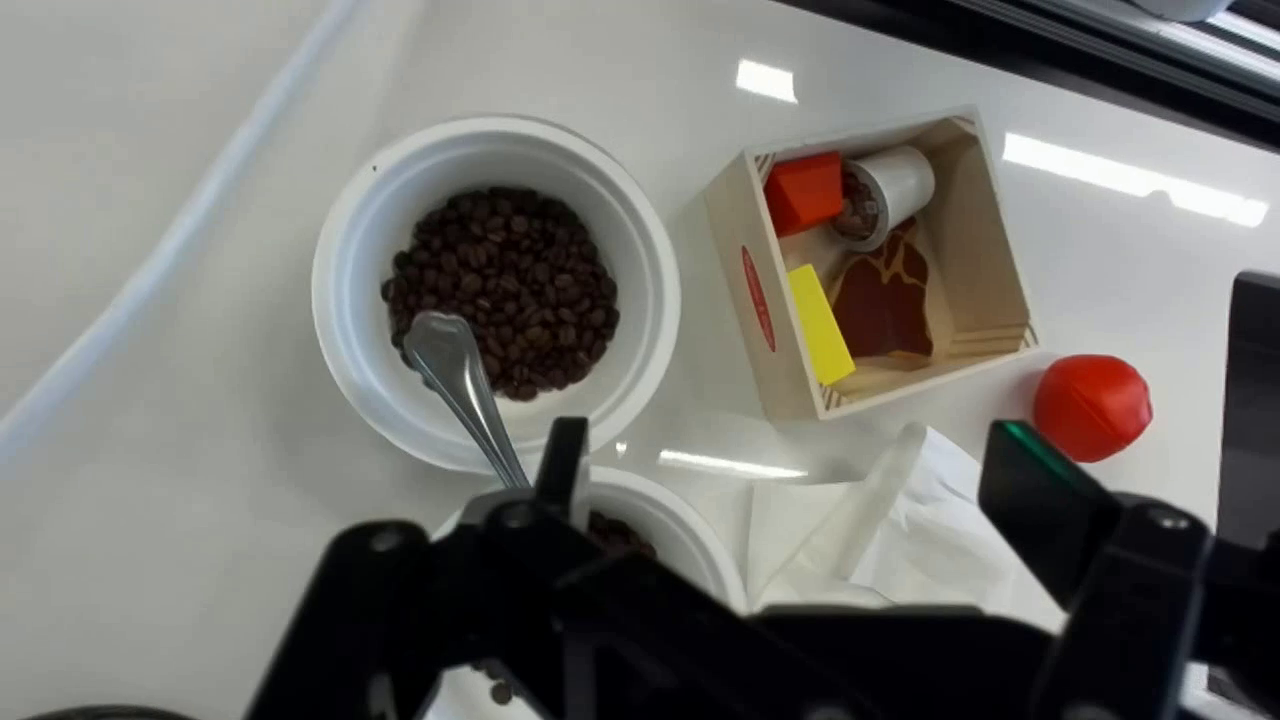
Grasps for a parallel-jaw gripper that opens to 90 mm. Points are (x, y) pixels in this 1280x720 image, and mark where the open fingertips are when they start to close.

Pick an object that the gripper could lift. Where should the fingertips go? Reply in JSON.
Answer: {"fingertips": [[1071, 338], [1081, 478]]}

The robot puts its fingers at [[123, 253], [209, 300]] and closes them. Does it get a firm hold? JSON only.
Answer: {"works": true}

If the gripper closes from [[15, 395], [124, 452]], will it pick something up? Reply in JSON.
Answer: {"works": false, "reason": "misses"}

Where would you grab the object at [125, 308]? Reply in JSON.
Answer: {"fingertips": [[133, 264], [192, 302]]}

